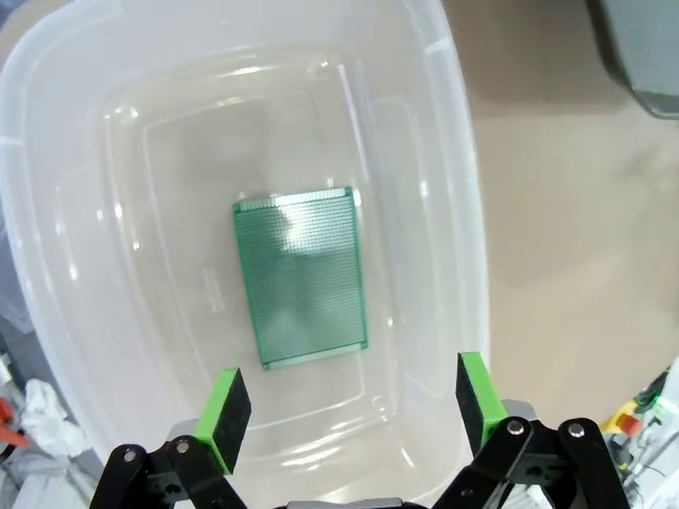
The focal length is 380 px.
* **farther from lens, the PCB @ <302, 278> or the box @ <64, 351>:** The PCB
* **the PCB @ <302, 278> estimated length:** 12 cm
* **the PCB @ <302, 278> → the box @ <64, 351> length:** 16 cm
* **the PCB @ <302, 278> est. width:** 8 cm
